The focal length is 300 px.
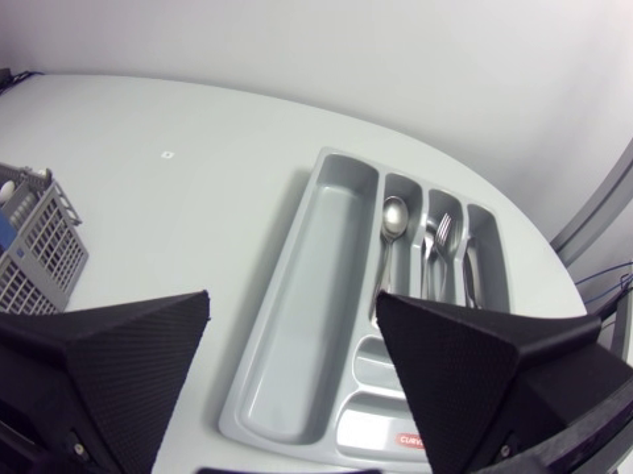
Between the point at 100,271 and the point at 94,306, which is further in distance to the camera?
the point at 100,271

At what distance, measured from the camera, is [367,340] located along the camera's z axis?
0.25 metres

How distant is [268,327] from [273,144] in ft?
1.05

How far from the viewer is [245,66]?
55.0 cm

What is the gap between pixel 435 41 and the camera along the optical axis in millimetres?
453

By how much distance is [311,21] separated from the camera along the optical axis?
464 millimetres

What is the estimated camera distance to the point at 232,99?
0.55 meters

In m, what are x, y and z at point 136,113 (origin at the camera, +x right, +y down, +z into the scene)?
(-0.342, -0.234, 0.463)

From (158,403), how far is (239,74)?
2.131 feet

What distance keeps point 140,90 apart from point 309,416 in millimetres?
683

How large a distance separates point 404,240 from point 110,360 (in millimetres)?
372

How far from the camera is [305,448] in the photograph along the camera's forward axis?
193 mm

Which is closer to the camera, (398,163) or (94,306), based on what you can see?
(94,306)

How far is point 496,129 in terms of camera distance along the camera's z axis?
0.56 meters

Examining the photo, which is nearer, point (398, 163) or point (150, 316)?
point (150, 316)

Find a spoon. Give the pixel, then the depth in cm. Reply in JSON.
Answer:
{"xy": [392, 216], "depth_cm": 39.3}

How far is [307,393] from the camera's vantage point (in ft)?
0.82

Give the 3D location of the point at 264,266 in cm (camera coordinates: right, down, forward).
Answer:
(-5.7, 3.3, 32.8)
